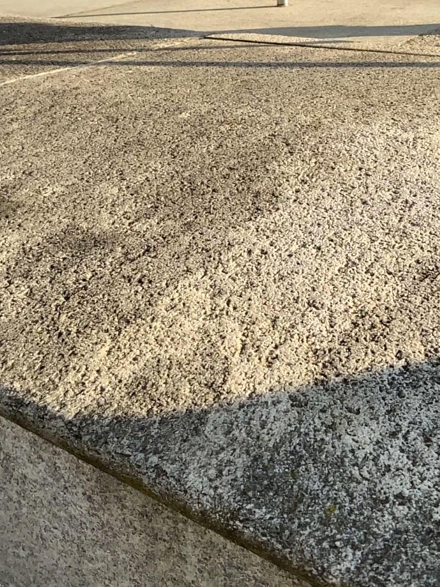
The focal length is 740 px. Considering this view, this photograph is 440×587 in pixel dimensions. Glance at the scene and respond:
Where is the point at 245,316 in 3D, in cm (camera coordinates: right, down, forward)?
(2, 2, 70)

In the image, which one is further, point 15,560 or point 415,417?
point 15,560

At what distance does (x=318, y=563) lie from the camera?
46 centimetres

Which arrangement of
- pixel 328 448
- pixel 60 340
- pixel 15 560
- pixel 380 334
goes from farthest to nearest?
pixel 15 560 → pixel 60 340 → pixel 380 334 → pixel 328 448

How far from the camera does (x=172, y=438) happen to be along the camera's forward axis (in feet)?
1.86

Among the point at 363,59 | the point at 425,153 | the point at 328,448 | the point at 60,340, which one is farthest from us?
the point at 363,59

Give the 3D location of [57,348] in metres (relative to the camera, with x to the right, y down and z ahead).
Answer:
(-0.15, 0.05, 0.69)

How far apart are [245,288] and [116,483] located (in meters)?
0.27

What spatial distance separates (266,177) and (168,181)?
13cm

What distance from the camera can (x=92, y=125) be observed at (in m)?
1.26

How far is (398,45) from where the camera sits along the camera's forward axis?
5.58 feet

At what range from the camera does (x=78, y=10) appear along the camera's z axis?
258 cm

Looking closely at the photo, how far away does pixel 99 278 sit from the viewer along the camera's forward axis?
79 cm

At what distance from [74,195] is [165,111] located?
362 millimetres

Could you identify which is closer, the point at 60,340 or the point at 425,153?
the point at 60,340

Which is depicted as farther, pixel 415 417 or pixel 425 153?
pixel 425 153

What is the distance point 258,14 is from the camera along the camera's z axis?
2.34m

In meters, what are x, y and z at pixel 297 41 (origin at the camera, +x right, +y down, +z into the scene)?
(0.19, -0.62, 1.80)

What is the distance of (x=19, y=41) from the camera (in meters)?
2.01

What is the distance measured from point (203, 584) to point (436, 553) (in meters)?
0.41

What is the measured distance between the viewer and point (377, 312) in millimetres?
675

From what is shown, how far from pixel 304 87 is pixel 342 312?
2.64 feet

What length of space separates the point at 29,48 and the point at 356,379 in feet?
5.24
